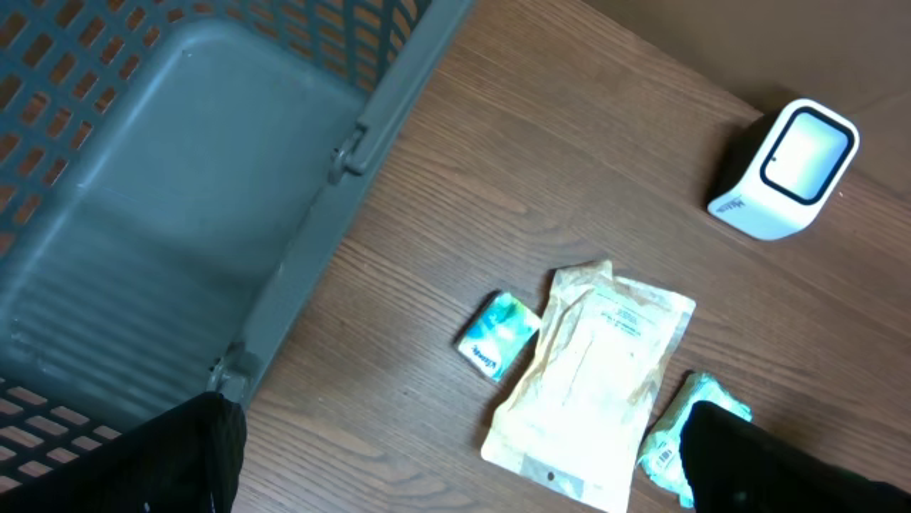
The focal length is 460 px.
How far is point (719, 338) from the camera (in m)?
0.50
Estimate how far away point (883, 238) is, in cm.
55.0
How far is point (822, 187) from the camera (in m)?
0.46
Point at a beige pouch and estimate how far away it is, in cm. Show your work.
Location: (571, 419)
Endpoints: (534, 357), (652, 404)
Apparent size = √((652 − 534)² + (404 − 357)²) = 127 px
Actual size ≈ 12.5 cm
Distance = focal length × actual size ÷ apparent size = 460 × 12.5 ÷ 127 = 45.3 cm
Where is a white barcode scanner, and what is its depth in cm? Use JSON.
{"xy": [794, 150], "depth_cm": 45.8}
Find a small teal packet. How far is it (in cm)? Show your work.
Location: (504, 327)
Endpoints: (474, 366), (522, 304)
Apparent size = √((522 − 474)² + (366 − 304)²) = 78 px
Actual size ≈ 7.4 cm
Distance = focal length × actual size ÷ apparent size = 460 × 7.4 ÷ 78 = 43.6 cm
